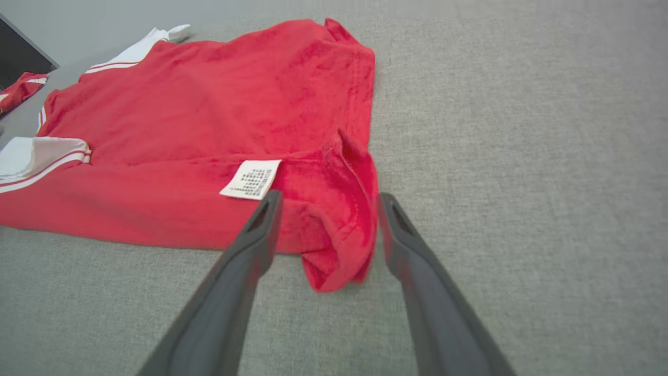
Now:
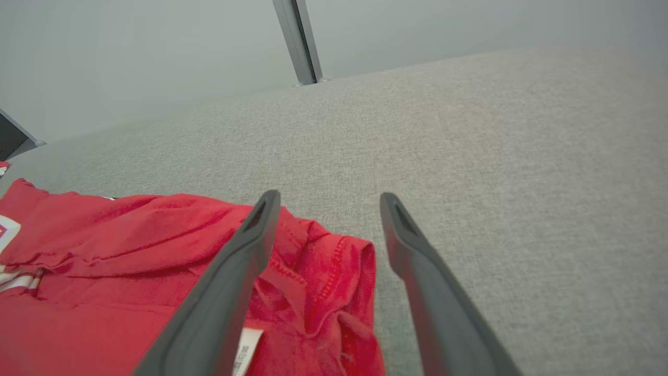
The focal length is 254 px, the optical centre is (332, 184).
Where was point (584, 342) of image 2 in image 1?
[548, 157]
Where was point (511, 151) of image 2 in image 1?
[516, 32]
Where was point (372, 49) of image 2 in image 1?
out of view
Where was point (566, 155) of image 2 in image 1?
[566, 35]
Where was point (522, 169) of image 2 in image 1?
[523, 45]
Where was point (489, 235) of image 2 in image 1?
[483, 91]
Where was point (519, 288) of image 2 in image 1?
[502, 124]
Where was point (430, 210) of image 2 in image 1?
[436, 75]
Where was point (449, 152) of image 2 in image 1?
[459, 33]
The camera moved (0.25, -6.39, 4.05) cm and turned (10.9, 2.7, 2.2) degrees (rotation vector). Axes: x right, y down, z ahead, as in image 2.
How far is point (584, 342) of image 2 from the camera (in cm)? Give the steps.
Match in image 1: (548, 157)
Lens distortion: too large to triangulate
Depth ≈ 10.7 cm
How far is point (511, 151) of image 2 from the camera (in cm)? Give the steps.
Match in image 1: (516, 32)
Lens distortion: too large to triangulate
Depth ≈ 18.5 cm
